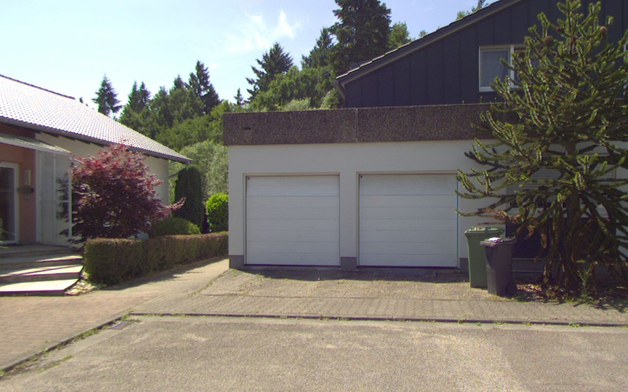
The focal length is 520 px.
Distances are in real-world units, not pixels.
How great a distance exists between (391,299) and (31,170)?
1067 centimetres

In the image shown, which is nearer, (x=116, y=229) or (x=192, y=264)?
(x=116, y=229)

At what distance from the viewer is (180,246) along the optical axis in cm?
1484

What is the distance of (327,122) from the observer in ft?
39.1

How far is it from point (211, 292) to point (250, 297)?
104 cm

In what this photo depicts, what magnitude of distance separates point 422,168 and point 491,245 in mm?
3160

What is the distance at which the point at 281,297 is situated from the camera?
8912 mm

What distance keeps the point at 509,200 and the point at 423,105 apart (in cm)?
271

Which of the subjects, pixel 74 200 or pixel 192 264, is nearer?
pixel 74 200

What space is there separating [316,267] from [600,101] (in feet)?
22.6

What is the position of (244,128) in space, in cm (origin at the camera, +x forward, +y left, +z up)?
(1241, 164, 154)

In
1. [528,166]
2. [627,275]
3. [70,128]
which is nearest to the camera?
[528,166]

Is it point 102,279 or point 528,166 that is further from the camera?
point 102,279

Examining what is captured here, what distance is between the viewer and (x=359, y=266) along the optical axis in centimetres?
1188

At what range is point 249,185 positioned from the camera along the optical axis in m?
12.5

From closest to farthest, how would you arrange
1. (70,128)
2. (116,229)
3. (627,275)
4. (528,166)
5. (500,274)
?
(500,274)
(528,166)
(627,275)
(116,229)
(70,128)

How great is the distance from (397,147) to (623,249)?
4862 mm

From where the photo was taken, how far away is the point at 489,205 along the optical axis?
30.0 ft

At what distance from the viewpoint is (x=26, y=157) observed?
1409 centimetres

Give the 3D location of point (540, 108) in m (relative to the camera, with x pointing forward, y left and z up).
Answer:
(9.01, -3.96, 1.47)

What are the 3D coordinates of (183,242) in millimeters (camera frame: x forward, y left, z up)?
(15229, 3805, -1301)

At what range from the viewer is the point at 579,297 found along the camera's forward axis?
8293mm

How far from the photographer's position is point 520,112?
11007 mm
